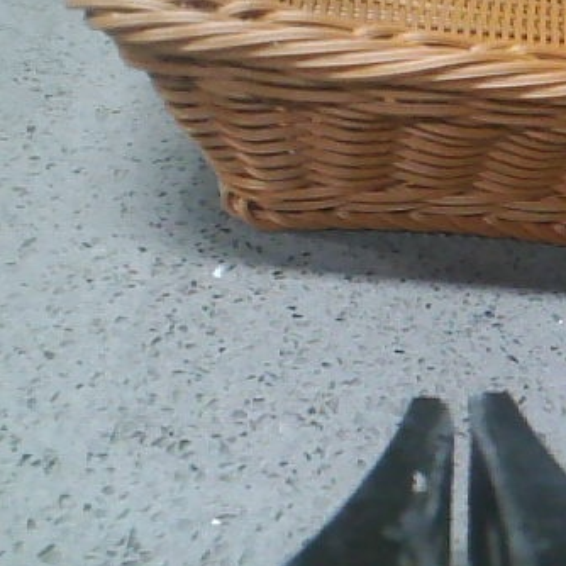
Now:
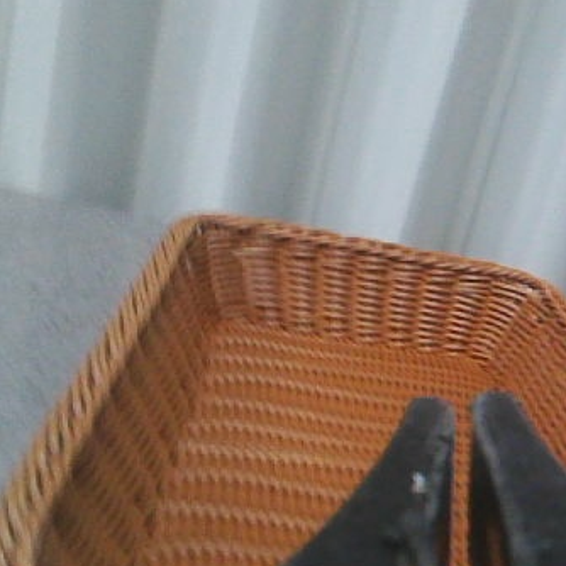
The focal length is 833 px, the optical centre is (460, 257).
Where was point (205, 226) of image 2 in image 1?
out of view
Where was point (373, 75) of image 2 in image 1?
out of view
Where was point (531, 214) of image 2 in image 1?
out of view
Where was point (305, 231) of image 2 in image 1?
out of view
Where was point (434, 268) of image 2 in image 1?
out of view
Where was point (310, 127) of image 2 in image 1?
out of view
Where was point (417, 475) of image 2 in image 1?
on the gripper
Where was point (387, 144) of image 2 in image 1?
out of view
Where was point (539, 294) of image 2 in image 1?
out of view
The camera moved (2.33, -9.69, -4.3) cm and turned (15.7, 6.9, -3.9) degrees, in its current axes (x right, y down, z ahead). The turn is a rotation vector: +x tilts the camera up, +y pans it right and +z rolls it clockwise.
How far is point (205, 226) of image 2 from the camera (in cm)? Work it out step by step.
Same point in image 1: out of view, so can't triangulate
Estimated depth ~ 49.5 cm
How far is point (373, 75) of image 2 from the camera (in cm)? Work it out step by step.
Same point in image 1: out of view, so can't triangulate
Estimated depth ~ 65.7 cm
